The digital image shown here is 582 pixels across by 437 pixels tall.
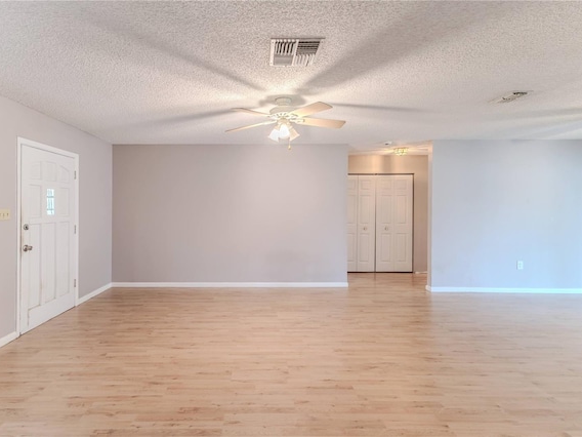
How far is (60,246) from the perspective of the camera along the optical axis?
4250mm

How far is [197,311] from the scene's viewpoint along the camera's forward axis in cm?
429

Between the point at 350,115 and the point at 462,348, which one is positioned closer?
the point at 462,348

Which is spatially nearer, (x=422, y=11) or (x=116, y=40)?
(x=422, y=11)

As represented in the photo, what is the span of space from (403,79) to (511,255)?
405 cm

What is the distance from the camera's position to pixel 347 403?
87.3 inches

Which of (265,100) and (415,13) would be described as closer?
(415,13)

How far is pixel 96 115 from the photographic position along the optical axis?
3865 mm

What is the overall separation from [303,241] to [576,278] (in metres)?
4.42

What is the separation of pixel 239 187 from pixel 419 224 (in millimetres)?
3902

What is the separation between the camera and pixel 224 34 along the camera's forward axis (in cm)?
202

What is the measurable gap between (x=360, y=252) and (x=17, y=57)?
19.7ft

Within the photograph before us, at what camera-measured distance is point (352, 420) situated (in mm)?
2046

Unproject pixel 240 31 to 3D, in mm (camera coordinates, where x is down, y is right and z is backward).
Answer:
(-1118, -301, -1979)

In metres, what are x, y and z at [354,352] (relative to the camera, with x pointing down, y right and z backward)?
(1.23, 0.58, -3.01)

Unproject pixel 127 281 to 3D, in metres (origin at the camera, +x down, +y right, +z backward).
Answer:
(1.06, -2.75, -5.66)

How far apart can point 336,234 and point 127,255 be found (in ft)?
11.6

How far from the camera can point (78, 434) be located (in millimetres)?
1965

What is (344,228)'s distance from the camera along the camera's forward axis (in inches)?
219

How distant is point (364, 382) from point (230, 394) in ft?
3.28

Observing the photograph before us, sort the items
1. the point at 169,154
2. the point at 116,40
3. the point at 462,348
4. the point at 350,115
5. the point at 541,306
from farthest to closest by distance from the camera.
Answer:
1. the point at 169,154
2. the point at 541,306
3. the point at 350,115
4. the point at 462,348
5. the point at 116,40

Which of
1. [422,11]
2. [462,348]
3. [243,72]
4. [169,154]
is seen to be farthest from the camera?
[169,154]

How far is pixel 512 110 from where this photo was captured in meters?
3.47
